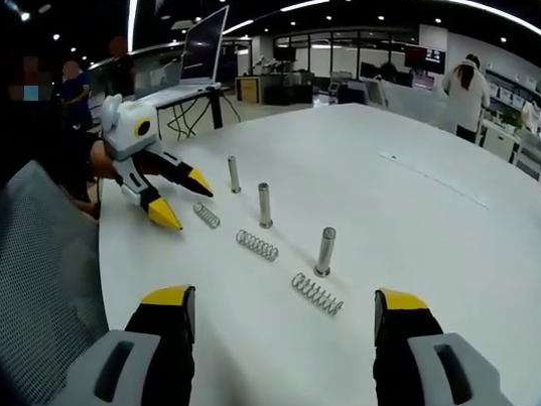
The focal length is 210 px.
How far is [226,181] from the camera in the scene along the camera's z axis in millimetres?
372

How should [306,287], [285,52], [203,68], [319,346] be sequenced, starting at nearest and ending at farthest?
[319,346] → [306,287] → [203,68] → [285,52]

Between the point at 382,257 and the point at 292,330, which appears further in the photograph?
the point at 382,257

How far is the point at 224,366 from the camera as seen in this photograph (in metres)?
0.134

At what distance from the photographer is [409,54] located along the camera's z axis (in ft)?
6.871

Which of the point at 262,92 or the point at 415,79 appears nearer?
the point at 415,79

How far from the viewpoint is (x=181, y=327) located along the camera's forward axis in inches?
2.50

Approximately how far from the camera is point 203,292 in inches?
7.69

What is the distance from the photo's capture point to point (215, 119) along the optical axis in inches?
30.17

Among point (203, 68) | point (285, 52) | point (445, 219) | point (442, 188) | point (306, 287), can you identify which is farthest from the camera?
point (285, 52)

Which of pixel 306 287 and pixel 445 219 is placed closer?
pixel 306 287

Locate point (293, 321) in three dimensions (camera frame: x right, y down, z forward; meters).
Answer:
(0.019, 0.105, 0.167)

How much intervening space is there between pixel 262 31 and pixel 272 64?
73.45 inches

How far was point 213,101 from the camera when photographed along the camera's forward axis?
0.720m

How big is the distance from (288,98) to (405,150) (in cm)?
462.8

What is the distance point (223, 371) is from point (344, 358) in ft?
0.324

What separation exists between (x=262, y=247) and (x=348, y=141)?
16.11 inches

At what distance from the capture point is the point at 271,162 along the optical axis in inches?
16.76

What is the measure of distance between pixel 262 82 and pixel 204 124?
1969mm

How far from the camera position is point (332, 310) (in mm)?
170

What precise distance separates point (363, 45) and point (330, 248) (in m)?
6.133

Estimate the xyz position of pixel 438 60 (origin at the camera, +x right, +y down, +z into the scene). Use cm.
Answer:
(233.3, -199.4, 176.6)

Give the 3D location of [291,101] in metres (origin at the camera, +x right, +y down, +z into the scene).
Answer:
(0.476, -2.370, 4.561)
